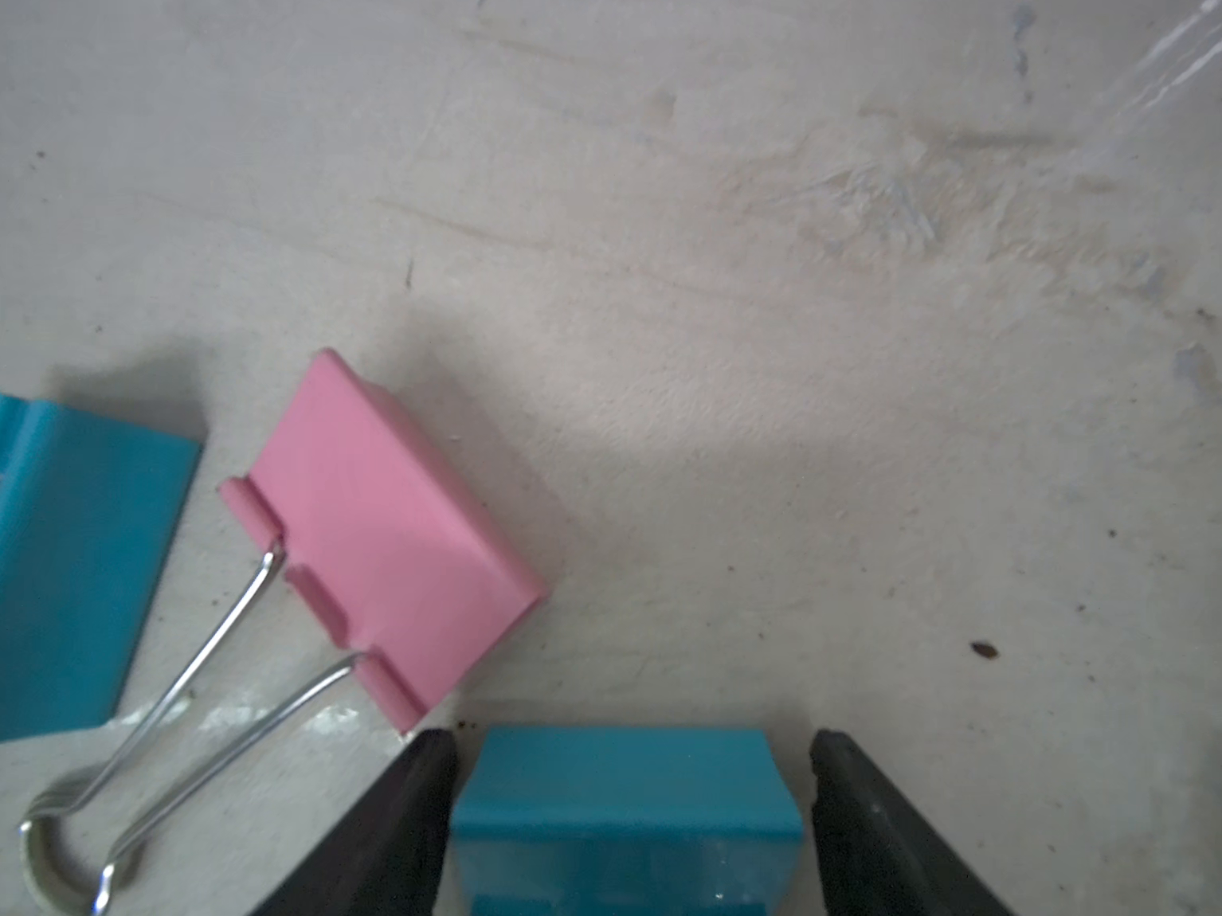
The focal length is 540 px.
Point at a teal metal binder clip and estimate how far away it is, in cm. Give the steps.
Position in the image: (25, 600)
Edge pixels: (39, 401), (39, 734)
Size in the image = 734 − 401 = 333 px
Real size ≈ 5.1 cm
Depth = focal length × real size ÷ size in the image = 540 × 5.1 ÷ 333 = 8.3 cm
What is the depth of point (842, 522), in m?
0.11
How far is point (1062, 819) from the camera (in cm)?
10.2
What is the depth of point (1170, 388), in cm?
11.7
